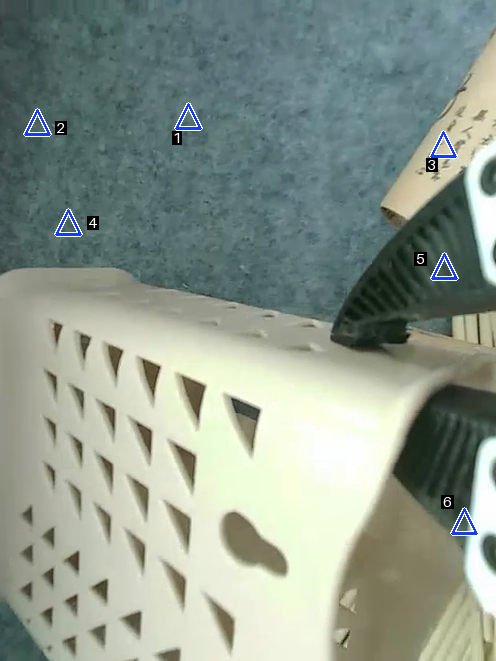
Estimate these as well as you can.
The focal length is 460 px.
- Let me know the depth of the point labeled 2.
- That's 0.26 m.
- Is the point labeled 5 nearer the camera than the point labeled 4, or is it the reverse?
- The point labeled 5.
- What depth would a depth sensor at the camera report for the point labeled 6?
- The depth is 0.08 m.
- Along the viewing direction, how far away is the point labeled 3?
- Somewhere near 0.18 m.
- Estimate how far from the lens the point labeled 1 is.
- It's roughly 0.25 m from the lens.
